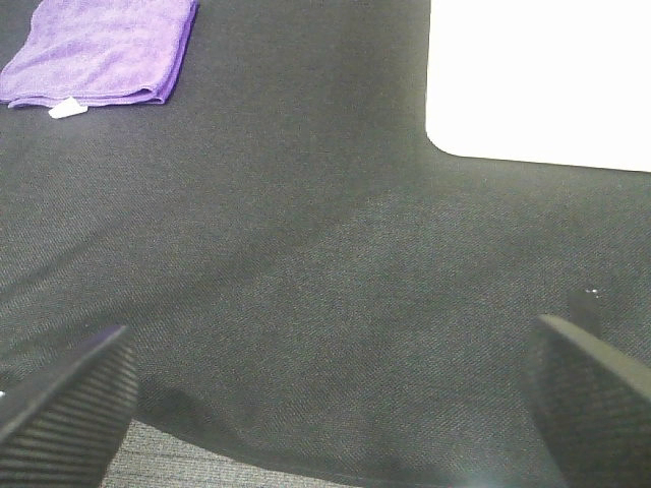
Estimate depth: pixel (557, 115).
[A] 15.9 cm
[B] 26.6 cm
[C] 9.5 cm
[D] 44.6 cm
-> [D]
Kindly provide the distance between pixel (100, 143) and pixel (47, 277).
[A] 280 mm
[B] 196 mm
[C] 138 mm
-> [C]
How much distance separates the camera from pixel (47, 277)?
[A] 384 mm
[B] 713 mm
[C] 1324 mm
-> [A]
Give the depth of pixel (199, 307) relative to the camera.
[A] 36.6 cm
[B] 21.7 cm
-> [A]
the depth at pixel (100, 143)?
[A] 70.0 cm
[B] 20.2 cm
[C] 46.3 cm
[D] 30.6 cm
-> [C]
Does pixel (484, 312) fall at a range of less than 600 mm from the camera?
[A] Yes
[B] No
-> [A]
